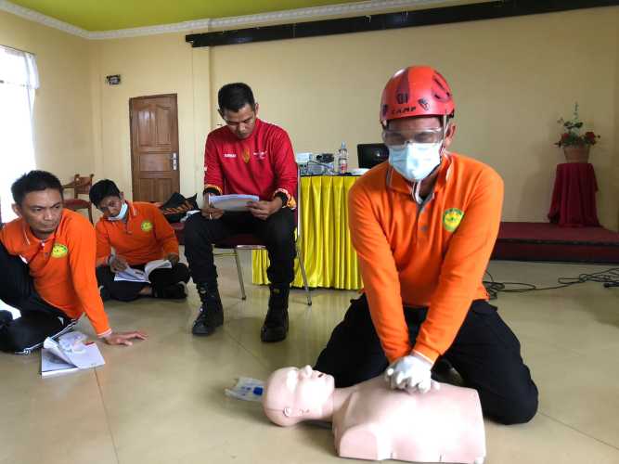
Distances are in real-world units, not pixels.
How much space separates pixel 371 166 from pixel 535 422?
2253 mm

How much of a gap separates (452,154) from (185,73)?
618 cm

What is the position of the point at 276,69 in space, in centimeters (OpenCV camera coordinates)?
(-45, -222, 632)

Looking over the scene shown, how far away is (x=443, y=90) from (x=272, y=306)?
1306 millimetres

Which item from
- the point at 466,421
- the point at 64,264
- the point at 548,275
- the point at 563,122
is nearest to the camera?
the point at 466,421

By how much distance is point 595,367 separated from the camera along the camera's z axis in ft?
5.71

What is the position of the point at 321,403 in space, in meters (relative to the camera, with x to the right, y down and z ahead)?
(0.03, 0.47, 1.26)

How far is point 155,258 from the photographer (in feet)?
9.59

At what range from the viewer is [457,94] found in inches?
221

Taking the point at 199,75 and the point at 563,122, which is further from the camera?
the point at 199,75

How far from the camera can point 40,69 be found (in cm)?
632

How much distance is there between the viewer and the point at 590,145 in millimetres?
5082

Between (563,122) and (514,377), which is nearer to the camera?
(514,377)

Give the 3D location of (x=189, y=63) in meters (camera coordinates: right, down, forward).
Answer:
(-1.72, -2.42, 6.67)

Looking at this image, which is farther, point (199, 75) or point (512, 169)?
point (199, 75)

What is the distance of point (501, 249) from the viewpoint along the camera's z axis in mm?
4242

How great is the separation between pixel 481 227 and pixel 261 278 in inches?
83.2

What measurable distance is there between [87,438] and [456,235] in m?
1.15

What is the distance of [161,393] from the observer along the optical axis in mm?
1551

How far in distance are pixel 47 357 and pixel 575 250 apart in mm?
4013

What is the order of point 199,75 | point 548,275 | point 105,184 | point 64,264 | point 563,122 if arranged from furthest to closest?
point 199,75
point 563,122
point 548,275
point 105,184
point 64,264

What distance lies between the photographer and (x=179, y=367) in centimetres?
178

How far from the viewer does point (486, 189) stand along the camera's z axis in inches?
48.3
